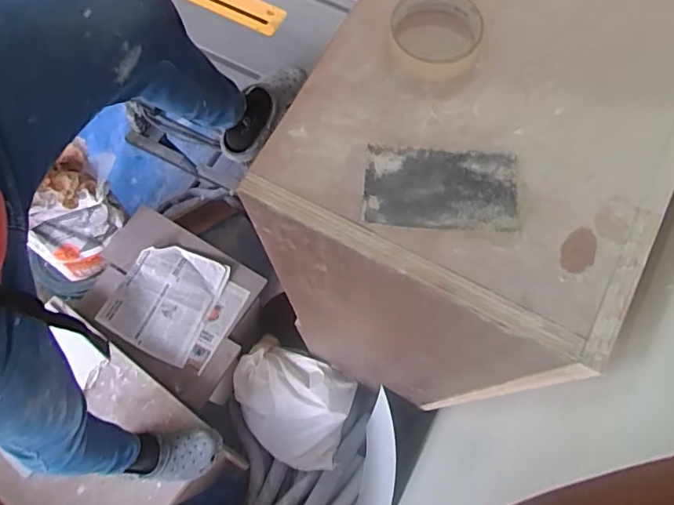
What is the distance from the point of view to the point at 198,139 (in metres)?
1.473

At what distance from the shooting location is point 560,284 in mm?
417

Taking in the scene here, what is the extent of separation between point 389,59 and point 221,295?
3.702 feet

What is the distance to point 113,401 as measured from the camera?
4.318ft

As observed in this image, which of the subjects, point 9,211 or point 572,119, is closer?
point 572,119

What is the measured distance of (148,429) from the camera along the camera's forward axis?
4.265ft

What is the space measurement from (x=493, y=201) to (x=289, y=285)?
32.3 cm

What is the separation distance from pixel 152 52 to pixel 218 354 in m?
0.933

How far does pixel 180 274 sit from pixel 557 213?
4.124 ft

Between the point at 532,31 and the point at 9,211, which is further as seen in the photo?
the point at 9,211

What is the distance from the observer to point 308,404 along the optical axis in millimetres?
1495

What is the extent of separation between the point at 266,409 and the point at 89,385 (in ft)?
1.608

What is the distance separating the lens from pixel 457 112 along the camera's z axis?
47.0 centimetres

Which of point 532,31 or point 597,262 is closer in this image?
point 597,262

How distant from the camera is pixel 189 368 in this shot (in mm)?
1441

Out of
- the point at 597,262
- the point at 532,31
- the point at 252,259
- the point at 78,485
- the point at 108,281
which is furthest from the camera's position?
the point at 252,259

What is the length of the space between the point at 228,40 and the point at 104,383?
3.063 ft

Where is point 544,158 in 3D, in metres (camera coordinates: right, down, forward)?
(0.177, -0.080, 0.452)

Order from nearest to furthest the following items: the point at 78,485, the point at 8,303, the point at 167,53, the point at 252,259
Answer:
the point at 8,303 < the point at 167,53 < the point at 78,485 < the point at 252,259

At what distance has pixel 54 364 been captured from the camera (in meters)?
0.735

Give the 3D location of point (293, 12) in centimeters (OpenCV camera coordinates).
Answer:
(-11.2, -62.5, 137.8)

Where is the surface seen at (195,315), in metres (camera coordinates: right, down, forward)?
(-0.395, 0.177, 1.480)

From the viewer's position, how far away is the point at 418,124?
46.9cm
